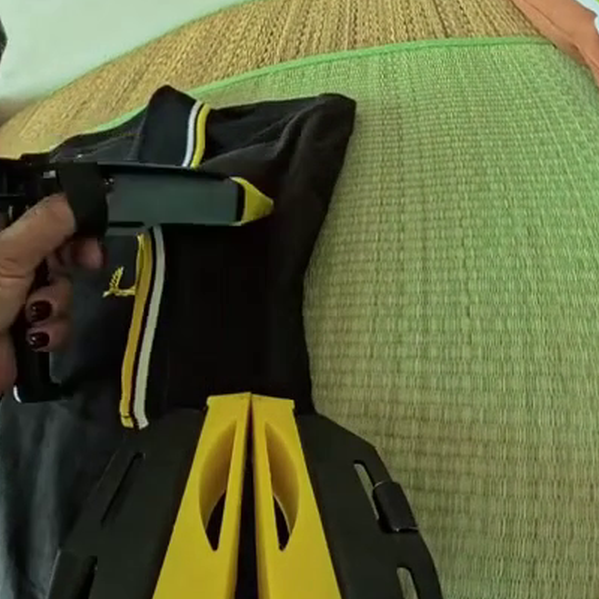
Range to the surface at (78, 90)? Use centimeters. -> 60.3 cm
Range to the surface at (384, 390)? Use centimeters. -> 17.7 cm
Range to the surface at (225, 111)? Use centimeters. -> 35.2 cm
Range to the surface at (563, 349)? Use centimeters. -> 16.4 cm
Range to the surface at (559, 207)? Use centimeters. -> 21.0 cm
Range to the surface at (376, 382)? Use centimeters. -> 18.0 cm
